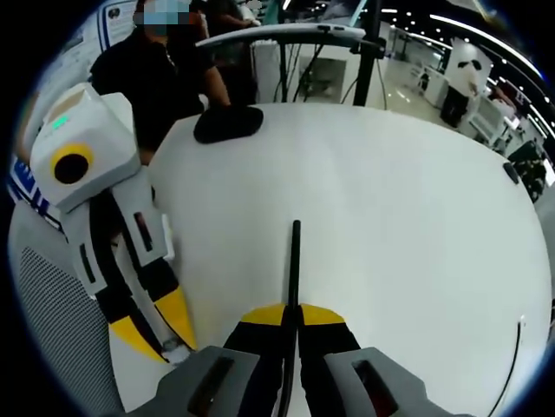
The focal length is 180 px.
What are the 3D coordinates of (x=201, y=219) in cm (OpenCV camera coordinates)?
(-8.0, 0.3, 16.1)

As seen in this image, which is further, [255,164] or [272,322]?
[255,164]

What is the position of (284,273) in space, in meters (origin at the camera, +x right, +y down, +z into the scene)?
(-0.001, 0.044, 0.136)

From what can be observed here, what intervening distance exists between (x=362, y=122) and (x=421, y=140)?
115mm

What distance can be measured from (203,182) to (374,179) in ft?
0.619

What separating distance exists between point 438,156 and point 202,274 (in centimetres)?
36.7

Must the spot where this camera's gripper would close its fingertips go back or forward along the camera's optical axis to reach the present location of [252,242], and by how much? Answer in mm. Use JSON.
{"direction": "forward", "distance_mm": 24}

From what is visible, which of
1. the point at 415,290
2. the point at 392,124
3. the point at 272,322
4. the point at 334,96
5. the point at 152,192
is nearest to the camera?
the point at 272,322

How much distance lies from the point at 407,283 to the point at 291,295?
3.99 inches

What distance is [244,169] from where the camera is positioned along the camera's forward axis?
192 millimetres

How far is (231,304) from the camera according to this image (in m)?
0.123

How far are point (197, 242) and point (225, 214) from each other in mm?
37

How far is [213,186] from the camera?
0.181 meters

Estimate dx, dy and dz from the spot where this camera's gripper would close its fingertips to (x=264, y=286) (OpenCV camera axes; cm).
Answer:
(-2.0, -0.9, 0.6)

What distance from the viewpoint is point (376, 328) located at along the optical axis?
0.361 ft

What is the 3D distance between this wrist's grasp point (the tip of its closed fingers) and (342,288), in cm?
4.1

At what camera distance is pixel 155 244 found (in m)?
0.095

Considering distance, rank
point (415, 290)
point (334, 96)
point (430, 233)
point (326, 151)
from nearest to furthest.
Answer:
1. point (415, 290)
2. point (430, 233)
3. point (326, 151)
4. point (334, 96)

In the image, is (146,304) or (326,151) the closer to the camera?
(146,304)

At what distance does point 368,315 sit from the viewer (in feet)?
0.381

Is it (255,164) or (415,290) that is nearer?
(415,290)

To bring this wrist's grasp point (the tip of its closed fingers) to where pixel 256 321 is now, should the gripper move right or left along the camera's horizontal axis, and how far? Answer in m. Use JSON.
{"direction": "left", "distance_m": 0.018}

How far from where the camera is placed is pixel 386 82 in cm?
252.7

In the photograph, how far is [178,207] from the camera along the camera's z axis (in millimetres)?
169

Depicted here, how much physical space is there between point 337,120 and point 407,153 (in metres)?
0.116

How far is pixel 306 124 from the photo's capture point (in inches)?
9.33

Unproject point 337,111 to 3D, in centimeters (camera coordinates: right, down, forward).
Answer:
(8.7, -17.4, 26.2)
